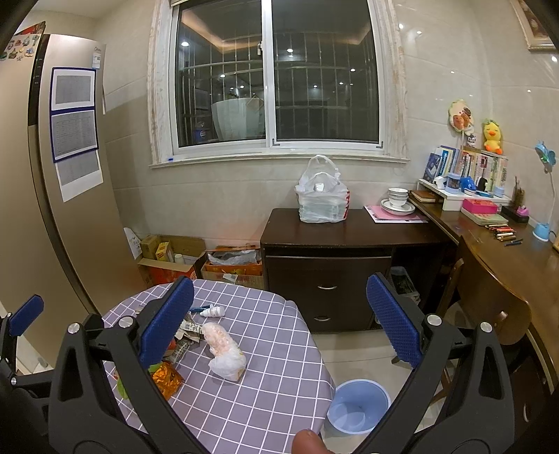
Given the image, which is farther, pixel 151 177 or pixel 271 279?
pixel 151 177

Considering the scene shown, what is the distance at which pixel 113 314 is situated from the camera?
1.314 feet

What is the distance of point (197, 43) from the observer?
103.7 cm

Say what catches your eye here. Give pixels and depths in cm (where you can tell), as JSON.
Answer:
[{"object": "light blue bin", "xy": [358, 407]}, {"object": "white plastic bag", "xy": [321, 196], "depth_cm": 98.5}, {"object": "chair", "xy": [489, 304]}, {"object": "wooden desk", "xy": [507, 251]}, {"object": "dark cabinet", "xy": [332, 265], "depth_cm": 87.6}]

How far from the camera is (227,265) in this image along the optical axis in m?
1.197

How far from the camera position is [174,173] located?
126.5 cm

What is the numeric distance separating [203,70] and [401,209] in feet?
4.901

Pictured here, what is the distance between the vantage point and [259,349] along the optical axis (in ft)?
1.206

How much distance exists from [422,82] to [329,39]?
60.2 cm

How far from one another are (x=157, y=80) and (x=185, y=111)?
1.047 ft

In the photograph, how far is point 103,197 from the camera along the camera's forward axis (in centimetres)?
85.4

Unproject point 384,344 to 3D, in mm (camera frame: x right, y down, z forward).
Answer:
(594, 743, 974)

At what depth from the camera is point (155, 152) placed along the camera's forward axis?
1208 mm

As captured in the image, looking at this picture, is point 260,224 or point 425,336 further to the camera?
point 260,224

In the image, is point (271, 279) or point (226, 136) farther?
point (226, 136)

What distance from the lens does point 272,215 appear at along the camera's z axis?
1144 millimetres

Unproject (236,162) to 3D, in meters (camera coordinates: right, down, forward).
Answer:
(-0.256, -0.304, 1.201)

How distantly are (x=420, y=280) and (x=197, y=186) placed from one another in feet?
4.833
